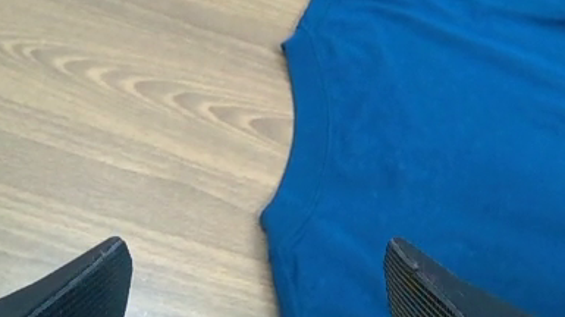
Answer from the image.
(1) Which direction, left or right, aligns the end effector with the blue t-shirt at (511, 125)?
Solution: For the blue t-shirt, it's right.
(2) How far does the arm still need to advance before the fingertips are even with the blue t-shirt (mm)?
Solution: About 220 mm, forward only.
